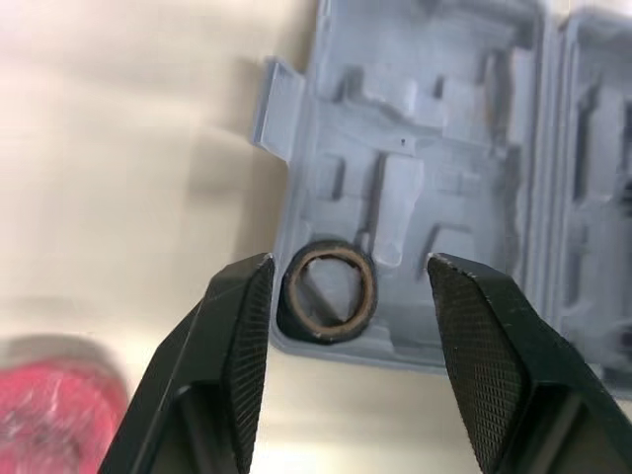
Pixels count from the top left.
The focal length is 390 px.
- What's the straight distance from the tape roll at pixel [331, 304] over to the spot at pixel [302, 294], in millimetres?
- 14 millimetres
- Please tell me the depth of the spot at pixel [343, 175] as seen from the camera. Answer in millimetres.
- 184 millimetres
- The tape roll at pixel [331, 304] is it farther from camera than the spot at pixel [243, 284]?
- yes
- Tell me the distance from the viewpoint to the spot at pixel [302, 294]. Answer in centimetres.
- 17.1 centimetres
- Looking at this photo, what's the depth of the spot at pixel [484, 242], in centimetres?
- 19.2 centimetres
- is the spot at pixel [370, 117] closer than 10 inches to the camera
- yes
